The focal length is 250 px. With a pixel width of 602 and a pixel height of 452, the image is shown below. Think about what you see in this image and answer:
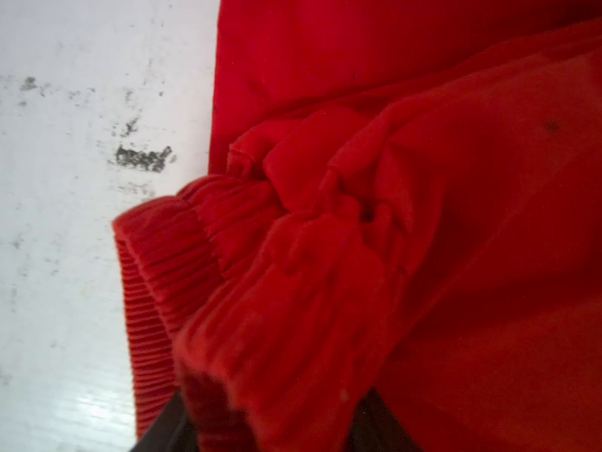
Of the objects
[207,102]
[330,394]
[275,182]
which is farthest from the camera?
[207,102]

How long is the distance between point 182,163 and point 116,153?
0.101 ft

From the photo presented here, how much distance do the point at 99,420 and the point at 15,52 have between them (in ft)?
0.53

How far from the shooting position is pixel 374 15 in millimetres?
105

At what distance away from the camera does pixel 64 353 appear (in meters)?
0.10

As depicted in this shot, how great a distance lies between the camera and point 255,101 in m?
0.11

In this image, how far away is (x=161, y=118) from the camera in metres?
0.11

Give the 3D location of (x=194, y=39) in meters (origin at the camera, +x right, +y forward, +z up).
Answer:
(-0.047, 0.107, 0.077)

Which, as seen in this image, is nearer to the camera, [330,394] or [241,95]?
[330,394]

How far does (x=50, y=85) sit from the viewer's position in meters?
0.10

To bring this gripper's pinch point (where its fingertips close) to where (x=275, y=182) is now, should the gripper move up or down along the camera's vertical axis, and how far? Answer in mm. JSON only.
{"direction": "up", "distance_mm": 63}

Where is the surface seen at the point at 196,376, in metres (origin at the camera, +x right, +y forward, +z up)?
(-0.026, 0.061, -0.035)

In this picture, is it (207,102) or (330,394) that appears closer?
(330,394)

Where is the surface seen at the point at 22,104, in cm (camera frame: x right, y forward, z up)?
(-12.8, 10.3, 5.2)

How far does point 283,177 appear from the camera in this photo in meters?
0.09

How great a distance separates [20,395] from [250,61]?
17.4 cm

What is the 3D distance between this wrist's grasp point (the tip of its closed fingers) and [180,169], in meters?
0.09

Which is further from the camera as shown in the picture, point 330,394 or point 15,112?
point 15,112

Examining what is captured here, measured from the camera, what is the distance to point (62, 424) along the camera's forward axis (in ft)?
0.34

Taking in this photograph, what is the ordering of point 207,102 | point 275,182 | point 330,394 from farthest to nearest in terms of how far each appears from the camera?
point 207,102, point 275,182, point 330,394

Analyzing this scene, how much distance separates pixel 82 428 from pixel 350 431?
12.1cm

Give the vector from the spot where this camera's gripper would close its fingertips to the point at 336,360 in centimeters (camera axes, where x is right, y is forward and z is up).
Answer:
(2.0, -2.7, 1.6)

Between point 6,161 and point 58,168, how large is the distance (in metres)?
0.03

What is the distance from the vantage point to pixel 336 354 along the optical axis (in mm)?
68

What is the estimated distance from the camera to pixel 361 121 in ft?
0.32

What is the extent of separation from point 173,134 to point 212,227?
0.06 metres

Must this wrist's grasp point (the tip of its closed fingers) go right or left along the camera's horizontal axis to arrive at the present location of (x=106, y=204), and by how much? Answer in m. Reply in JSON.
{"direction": "left", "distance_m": 0.077}
